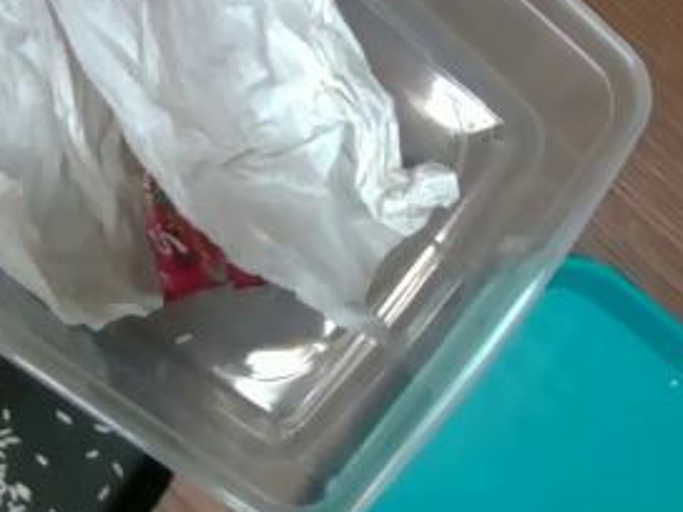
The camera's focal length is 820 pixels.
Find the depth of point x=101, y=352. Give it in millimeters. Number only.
299
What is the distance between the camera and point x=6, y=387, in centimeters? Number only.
32.6
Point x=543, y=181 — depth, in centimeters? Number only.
34.6
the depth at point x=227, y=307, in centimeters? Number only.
33.2
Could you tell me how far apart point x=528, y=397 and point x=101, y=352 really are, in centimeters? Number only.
17.9
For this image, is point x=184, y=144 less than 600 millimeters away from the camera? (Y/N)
Y
